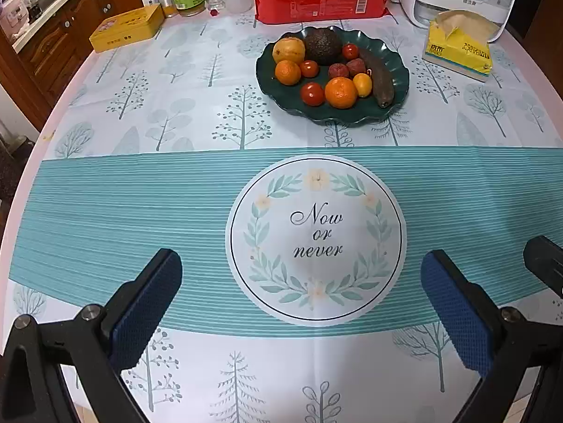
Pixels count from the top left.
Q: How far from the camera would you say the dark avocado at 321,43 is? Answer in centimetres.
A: The depth is 41.3 centimetres.
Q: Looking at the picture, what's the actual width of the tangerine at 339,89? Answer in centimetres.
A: I'd say 4.5 centimetres.
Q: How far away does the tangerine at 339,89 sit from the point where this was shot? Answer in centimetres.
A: Estimated at 38.3 centimetres.
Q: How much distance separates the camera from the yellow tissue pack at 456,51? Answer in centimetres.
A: Somewhere near 43.3 centimetres.
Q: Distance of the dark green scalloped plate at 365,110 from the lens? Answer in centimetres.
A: I'd estimate 39.6 centimetres.
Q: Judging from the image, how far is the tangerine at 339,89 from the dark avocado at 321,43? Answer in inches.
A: I get 3.7 inches.
